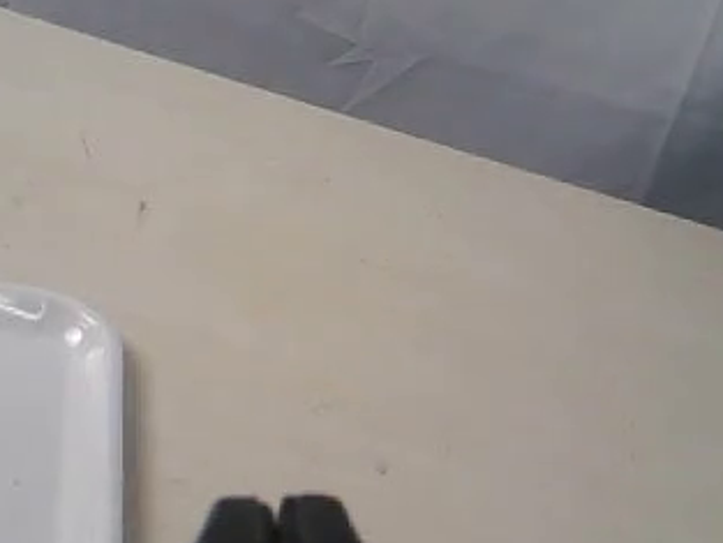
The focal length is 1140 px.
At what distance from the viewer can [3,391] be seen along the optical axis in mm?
389

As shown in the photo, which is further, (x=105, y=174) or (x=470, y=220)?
(x=470, y=220)

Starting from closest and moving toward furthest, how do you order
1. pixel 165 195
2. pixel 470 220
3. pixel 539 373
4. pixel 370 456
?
pixel 370 456 < pixel 539 373 < pixel 165 195 < pixel 470 220

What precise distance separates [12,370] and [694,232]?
1.417 feet

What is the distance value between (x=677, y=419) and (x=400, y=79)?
36.5 cm

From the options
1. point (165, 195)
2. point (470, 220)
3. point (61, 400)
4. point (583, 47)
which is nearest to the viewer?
point (61, 400)

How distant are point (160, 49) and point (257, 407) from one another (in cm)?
44.6

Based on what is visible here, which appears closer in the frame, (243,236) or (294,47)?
(243,236)

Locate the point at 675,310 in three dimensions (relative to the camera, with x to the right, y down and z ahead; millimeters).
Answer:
(160, 20, 596)

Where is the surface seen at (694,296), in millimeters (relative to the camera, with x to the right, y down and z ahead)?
(174, 13, 615)

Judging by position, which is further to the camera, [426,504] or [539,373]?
[539,373]

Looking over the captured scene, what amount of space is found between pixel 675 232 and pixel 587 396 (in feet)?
0.687

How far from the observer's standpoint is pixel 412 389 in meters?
0.466

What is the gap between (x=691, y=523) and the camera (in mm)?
448

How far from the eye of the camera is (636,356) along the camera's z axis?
54.3 cm

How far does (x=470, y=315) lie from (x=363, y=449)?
0.126 metres

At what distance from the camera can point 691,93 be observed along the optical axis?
2.550 ft

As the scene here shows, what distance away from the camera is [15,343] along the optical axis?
41.2 cm

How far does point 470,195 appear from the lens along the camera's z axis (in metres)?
0.642

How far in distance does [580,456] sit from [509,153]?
1.259 ft

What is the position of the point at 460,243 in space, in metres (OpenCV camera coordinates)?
(0.051, -0.014, 0.588)

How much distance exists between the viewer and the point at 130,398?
40.8cm

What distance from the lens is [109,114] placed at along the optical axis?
0.595 m
